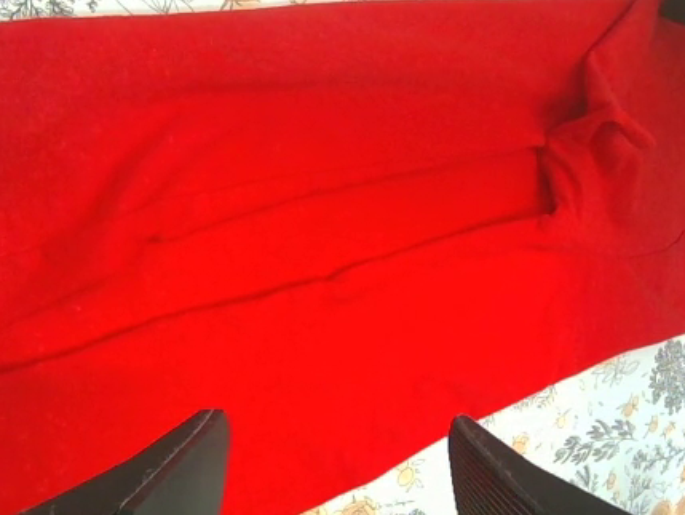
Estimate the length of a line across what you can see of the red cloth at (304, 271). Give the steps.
Physical size ~ 25.1 cm
Edges: (288, 8), (319, 502)
Size in pixels = sqrt((319 - 288)**2 + (502 - 8)**2) = 495 px
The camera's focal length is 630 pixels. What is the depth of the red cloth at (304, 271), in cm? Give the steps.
Depth = focal length * physical size / size in pixels = 630 * 25.1 / 495 = 31.9 cm
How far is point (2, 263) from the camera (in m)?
0.24
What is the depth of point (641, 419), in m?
0.53
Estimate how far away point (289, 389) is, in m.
0.33
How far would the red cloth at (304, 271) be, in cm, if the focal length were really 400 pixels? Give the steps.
Depth = focal length * physical size / size in pixels = 400 * 25.1 / 495 = 20.3 cm
